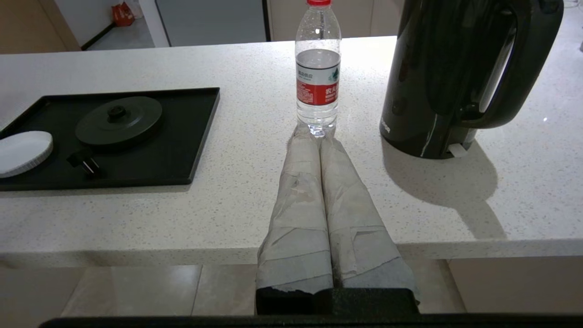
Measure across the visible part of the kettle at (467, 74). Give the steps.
True span ≈ 15.4 cm
Edges: (392, 59), (532, 87)
Apparent span = √((532 − 392)² + (87 − 59)²) = 143 px
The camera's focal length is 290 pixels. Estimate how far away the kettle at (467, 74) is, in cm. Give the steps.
Depth = focal length × true span / apparent span = 290 × 15.4 / 143 = 31.2 cm
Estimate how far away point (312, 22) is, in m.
0.356
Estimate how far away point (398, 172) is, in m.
0.395
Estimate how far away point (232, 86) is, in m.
0.579
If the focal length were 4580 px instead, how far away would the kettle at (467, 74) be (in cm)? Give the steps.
Depth = focal length × true span / apparent span = 4580 × 15.4 / 143 = 493.2 cm
